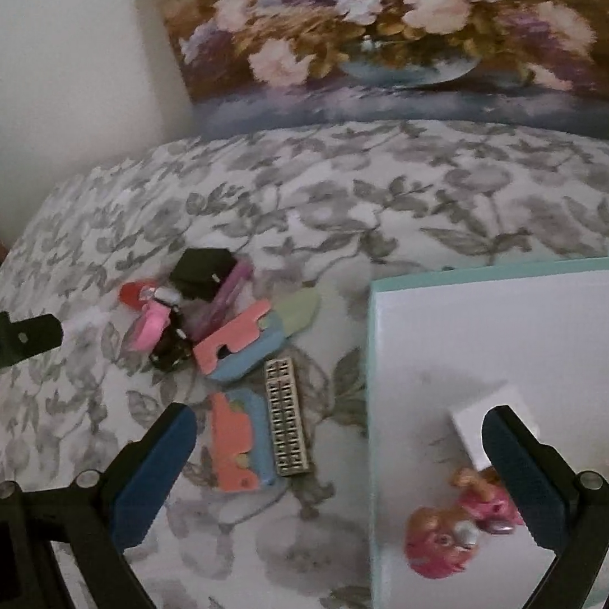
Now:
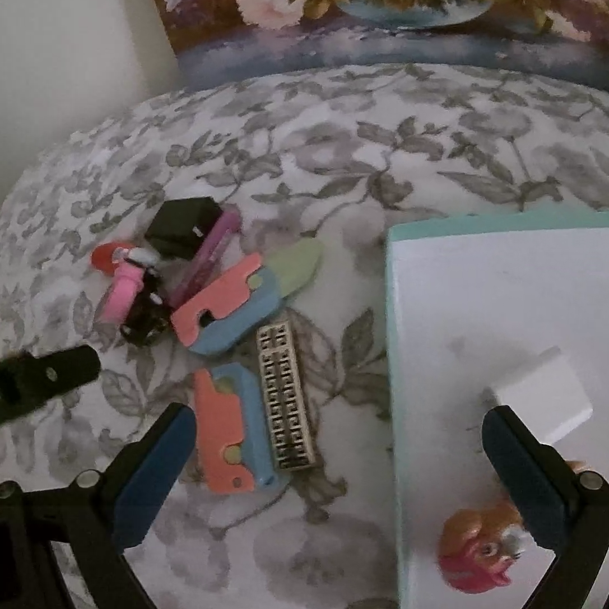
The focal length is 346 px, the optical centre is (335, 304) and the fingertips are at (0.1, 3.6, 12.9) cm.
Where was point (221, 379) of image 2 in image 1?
[234, 401]
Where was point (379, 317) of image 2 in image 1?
[364, 355]
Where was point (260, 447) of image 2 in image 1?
[265, 455]
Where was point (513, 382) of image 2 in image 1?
[465, 406]
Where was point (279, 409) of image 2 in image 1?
[281, 425]
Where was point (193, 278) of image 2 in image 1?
[212, 318]
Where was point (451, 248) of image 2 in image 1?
[426, 297]
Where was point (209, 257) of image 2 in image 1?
[226, 301]
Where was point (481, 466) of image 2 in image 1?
[441, 474]
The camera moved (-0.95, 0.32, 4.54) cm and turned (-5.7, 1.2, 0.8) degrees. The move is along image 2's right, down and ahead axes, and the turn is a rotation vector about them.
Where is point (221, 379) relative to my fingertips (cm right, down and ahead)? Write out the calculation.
Match in image 1: (234, 401)
Lens distortion: too large to triangulate
Depth: about 17.1 cm
Right of the camera: about -6.0 cm
Down from the camera: about 3.9 cm
Offset = (right, down, depth) - fingertips = (-6.0, 3.9, 17.1) - (0.1, 3.6, 12.9) = (-6.1, 0.3, 4.2) cm
Would closing now pinch that exact spot? no
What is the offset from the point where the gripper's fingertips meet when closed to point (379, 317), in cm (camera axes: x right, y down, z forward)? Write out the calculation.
Match in image 1: (364, 355)
Lens distortion: small
Without the rotation = (364, 355) rotated by (5.7, -1.2, -0.8) degrees = (357, 320)
Disparity in x = 357 - 379 = -22 px
Pixels from centre = 357 - 335 = 22 px
Depth = (focal length * move right - pixels from centre * move ahead) / disparity = (346 * (-0.95) - 22 * 4.54) / (-22) = (-328.7 - 99.88) / (-22) = -428.58 / (-22) = 19.5 cm
Right of the camera = (x - centre x) * depth / focal length = (379 - 335) * 19.5 / 346 = 2.5 cm
Down from the camera = (y - centre y) * depth / focal length = (317 - 304) * 19.5 / 346 = 0.7 cm
Offset = (right, down, depth) - fingertips = (2.5, 0.7, 19.5) - (0.1, 3.6, 12.9) = (2.4, -2.9, 6.6) cm
Would closing now pinch that exact spot? no
